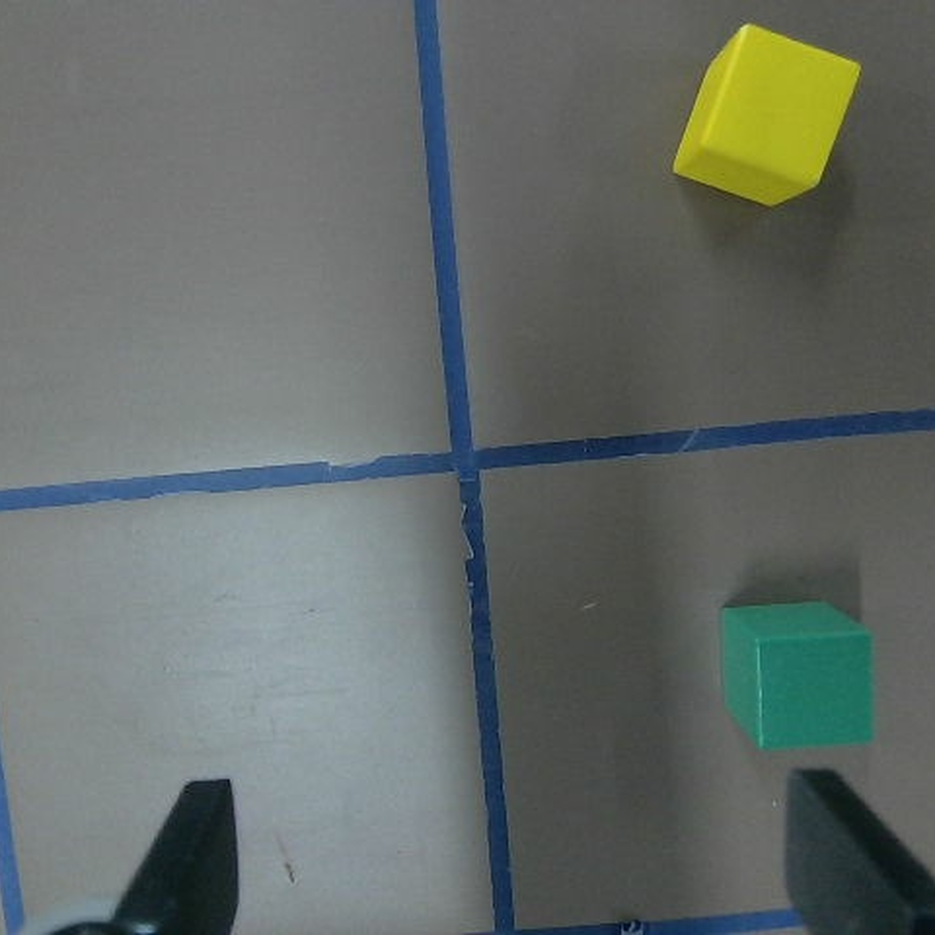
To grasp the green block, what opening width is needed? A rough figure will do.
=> 6 centimetres
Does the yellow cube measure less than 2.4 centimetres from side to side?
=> no
